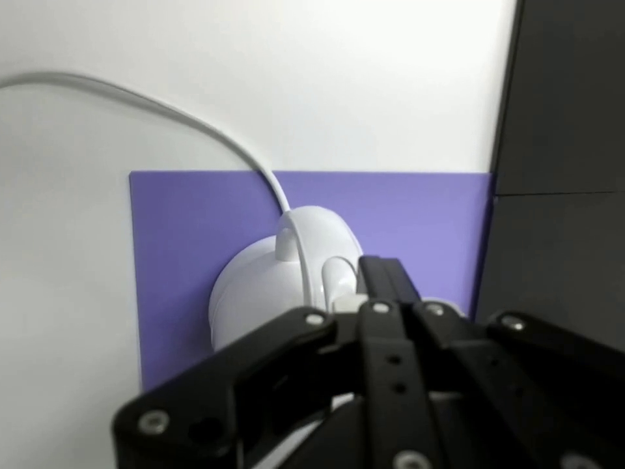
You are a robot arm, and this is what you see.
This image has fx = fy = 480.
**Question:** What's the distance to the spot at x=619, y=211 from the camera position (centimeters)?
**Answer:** Approximately 44.6 cm

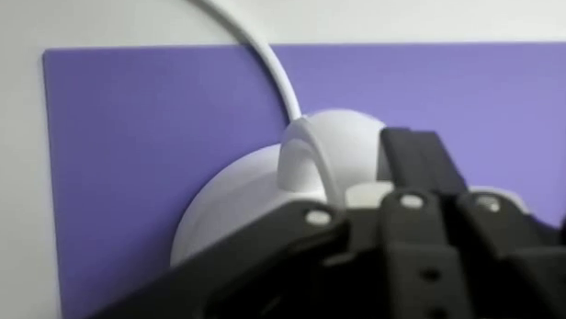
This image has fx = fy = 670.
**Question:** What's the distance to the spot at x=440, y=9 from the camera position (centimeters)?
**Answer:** Approximately 33.8 cm

